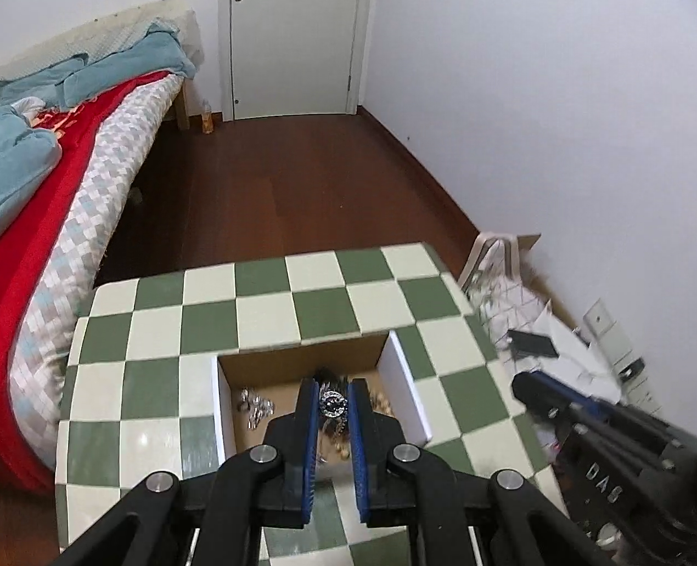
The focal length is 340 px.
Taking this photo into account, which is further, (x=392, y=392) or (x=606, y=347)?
(x=606, y=347)

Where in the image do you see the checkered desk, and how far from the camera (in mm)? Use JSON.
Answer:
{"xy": [268, 306], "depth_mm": 425}

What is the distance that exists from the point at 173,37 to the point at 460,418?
6.988 feet

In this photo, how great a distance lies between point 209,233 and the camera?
1175 millimetres

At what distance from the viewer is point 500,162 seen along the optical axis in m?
1.05

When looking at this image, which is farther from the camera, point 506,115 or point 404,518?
point 506,115

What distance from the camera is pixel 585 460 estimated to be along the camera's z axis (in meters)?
0.11

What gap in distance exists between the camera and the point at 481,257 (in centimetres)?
80.4

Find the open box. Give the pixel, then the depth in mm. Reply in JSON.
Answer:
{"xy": [405, 383], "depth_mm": 304}

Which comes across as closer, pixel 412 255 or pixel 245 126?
pixel 412 255

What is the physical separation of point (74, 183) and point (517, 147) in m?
1.25

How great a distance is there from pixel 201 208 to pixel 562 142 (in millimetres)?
1331

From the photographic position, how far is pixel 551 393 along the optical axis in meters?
0.17

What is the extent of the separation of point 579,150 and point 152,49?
1.97 meters

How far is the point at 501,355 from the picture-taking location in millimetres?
748

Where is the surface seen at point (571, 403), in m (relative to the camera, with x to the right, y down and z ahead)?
(0.135, 0.070, 0.161)

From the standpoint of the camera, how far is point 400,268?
1.657ft

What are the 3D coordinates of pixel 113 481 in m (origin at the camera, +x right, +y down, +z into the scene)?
(-0.241, 0.204, 0.239)

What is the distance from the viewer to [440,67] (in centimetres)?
122.5
